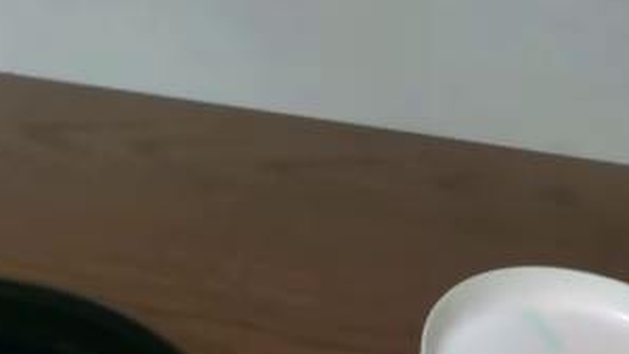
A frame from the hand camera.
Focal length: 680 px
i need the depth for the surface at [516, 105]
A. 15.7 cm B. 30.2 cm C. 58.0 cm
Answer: C
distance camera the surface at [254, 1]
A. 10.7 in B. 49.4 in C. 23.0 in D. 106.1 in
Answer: C
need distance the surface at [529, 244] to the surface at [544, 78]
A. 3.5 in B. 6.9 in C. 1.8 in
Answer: B
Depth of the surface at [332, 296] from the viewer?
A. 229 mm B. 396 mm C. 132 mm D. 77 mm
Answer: B
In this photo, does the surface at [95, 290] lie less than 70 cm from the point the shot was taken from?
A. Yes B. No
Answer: A
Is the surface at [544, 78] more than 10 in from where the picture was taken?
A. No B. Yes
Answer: B
